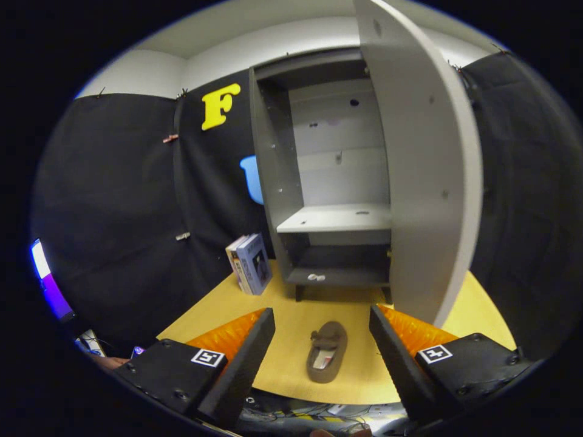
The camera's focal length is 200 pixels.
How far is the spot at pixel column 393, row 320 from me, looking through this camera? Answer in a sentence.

The z-distance from the camera to the spot at pixel column 393, row 320 is 104 mm.

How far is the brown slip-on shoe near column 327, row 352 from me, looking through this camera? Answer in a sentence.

The z-distance from the camera to the brown slip-on shoe near column 327, row 352 is 357 mm.

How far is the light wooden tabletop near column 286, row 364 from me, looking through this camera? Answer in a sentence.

The z-distance from the camera to the light wooden tabletop near column 286, row 364 is 376 mm.

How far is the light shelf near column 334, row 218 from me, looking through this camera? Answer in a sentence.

The z-distance from the camera to the light shelf near column 334, row 218 is 569 mm.

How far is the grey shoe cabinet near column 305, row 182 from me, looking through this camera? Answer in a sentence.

The z-distance from the camera to the grey shoe cabinet near column 305, row 182 is 763 mm.

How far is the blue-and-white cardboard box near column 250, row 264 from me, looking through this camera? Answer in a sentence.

The z-distance from the camera to the blue-and-white cardboard box near column 250, row 264 is 680 mm.

